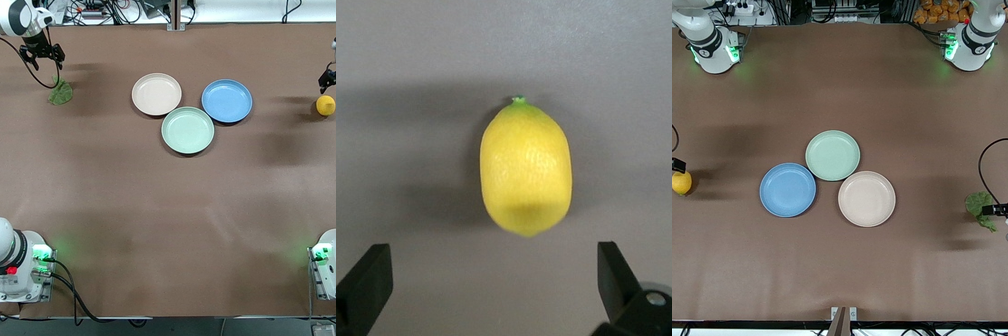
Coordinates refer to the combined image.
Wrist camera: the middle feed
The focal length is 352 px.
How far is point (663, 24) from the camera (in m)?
0.24
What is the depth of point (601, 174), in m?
0.26
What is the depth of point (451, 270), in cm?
28.0
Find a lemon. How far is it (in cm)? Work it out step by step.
Location: (526, 169)
Opposite edges: (526, 100), (526, 236)
Size in the image = 236 - 100 = 136 px
Physical size ≈ 8.9 cm
Depth = focal length × physical size / size in the image = 352 × 8.9 / 136 = 23.0 cm
